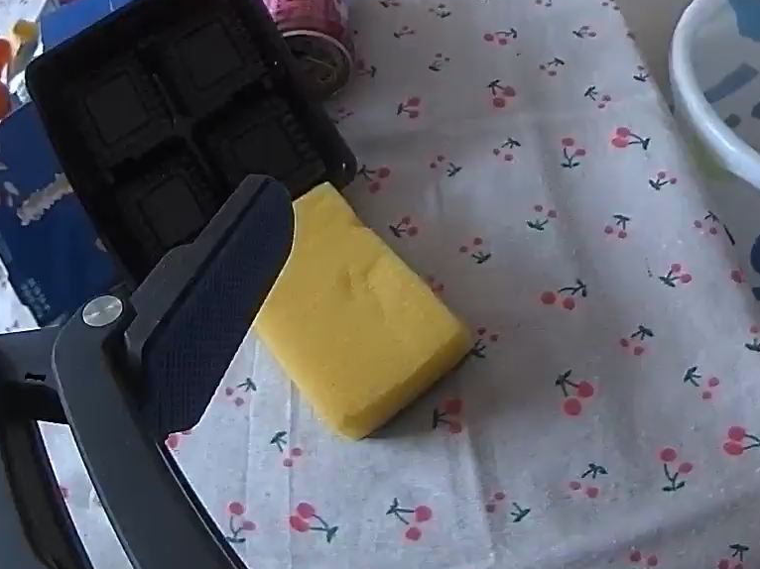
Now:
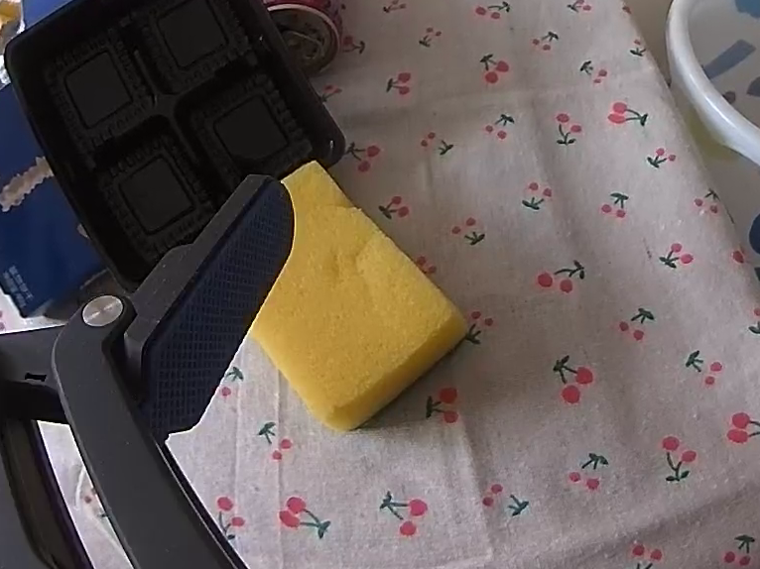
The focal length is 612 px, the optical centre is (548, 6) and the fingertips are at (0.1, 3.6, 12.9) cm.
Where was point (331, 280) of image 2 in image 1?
[344, 295]
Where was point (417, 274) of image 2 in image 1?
[426, 291]
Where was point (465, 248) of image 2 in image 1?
[472, 266]
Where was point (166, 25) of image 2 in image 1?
[184, 49]
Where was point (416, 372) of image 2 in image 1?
[423, 384]
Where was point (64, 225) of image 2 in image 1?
[84, 240]
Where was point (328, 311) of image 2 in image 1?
[340, 325]
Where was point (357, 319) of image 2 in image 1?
[368, 333]
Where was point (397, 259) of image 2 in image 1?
[407, 276]
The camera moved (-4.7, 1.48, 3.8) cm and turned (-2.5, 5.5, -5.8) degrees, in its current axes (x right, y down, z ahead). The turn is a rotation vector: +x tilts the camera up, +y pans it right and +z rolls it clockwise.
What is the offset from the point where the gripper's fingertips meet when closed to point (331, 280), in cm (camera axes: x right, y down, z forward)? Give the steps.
Match in image 1: (344, 295)
Lens distortion: too large to triangulate
Depth ~ 18.3 cm
Right of the camera ~ -7.3 cm
Down from the camera ~ 9.3 cm
From the fingertips = (right, down, depth) - fingertips = (-7.3, 9.3, 18.3) - (0.1, 3.6, 12.9) = (-7.4, 5.7, 5.4) cm
If I closed now, would that point be between the fingertips? no
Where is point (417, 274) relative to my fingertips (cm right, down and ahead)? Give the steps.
Match in image 1: (426, 291)
Lens distortion: too large to triangulate
Depth ~ 18.6 cm
Right of the camera ~ -4.4 cm
Down from the camera ~ 8.9 cm
From the fingertips = (right, down, depth) - fingertips = (-4.4, 8.9, 18.6) - (0.1, 3.6, 12.9) = (-4.5, 5.3, 5.7) cm
If I closed now, would that point be between the fingertips? no
